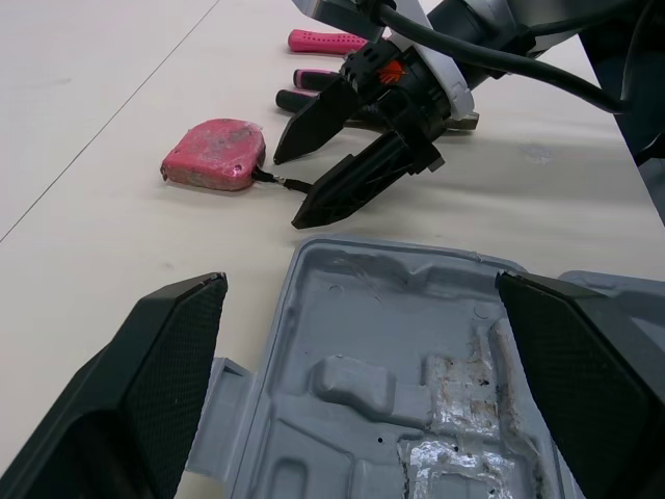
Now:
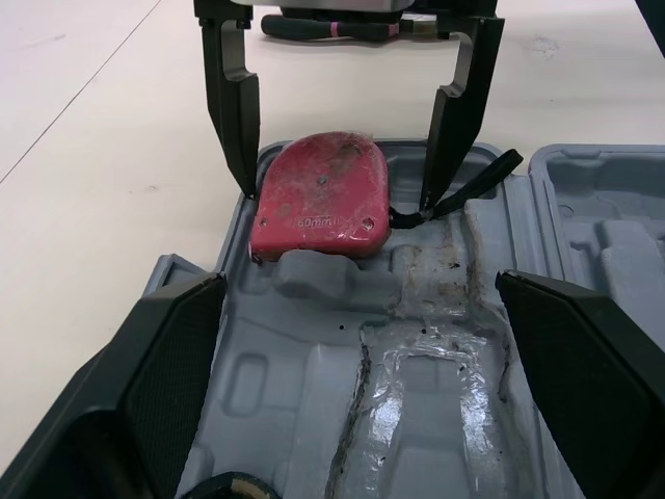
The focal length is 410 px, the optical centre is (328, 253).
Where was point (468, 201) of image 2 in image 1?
[499, 320]
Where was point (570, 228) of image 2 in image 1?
hidden
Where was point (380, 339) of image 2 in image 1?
[416, 454]
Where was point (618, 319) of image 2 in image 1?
on the gripper
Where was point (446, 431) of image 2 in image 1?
out of view
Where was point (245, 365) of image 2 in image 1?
[283, 471]
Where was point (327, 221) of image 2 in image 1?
moved
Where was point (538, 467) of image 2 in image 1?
out of view
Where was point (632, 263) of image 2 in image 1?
hidden
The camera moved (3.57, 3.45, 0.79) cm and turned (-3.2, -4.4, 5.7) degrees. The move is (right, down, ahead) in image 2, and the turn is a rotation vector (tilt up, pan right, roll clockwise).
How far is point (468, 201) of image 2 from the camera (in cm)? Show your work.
Same point in image 1: (499, 320)
Lens distortion: small
With the camera's turn undone = (499, 320) rotated by (3.2, 4.4, -5.7) degrees = (541, 279)
Parallax in y = 279 - 201 = 78 px
Pixels from centre = 279 - 253 = 26 px
Depth = (focal length * move down - pixels from centre * move ahead) / parallax = (410 * 3.45 - 26 * 0.79) / 78 = (1414.5 - 20.54) / 78 = 1393.96 / 78 = 17.9 cm
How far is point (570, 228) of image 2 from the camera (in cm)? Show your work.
Same point in image 1: hidden, so can't triangulate
Estimated depth ≈ 17.0 cm
